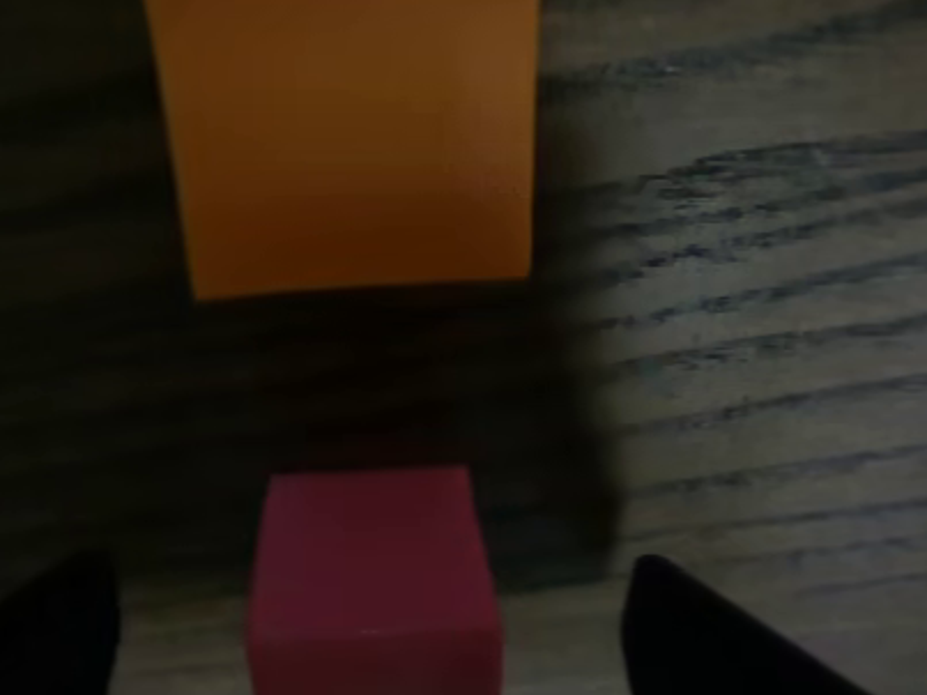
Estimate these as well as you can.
How far left or right of the fingertips is the red cube (mm)? Leave out the unit. Count right as positive.

2

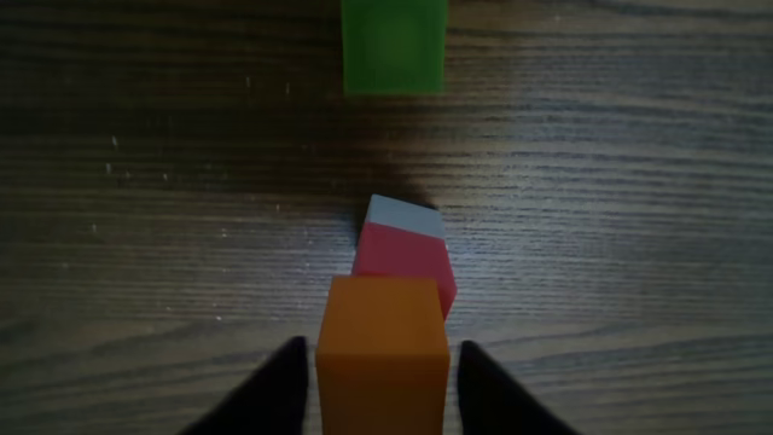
How far left or right of the fingertips is the green cube at x=393, y=29 (mm)? Leave out the unit. Positive means right.

1

